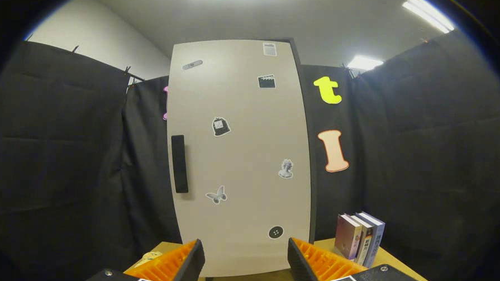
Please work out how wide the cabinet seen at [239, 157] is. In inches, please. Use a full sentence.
The cabinet seen at [239, 157] has a width of 13.4 in.

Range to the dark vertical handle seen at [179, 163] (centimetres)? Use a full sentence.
Relative to the camera, the dark vertical handle seen at [179, 163] sits at a depth of 40.3 cm.

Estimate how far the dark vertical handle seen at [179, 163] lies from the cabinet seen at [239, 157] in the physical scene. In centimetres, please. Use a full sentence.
The cabinet seen at [239, 157] and the dark vertical handle seen at [179, 163] sit about 14.3 cm from each other.

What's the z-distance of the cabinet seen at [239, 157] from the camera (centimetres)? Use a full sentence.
The z-distance from the camera to the cabinet seen at [239, 157] is 43.8 cm.

